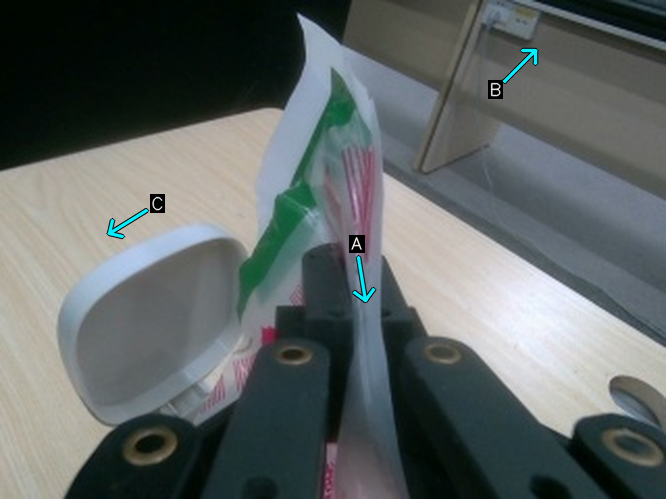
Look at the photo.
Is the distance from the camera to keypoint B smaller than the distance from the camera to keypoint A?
No.

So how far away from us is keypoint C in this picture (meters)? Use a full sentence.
From where the picture was taken, keypoint C is about 0.395 m away.

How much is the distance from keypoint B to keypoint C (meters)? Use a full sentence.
The vector from keypoint B to keypoint C has a length of 1.553 m.

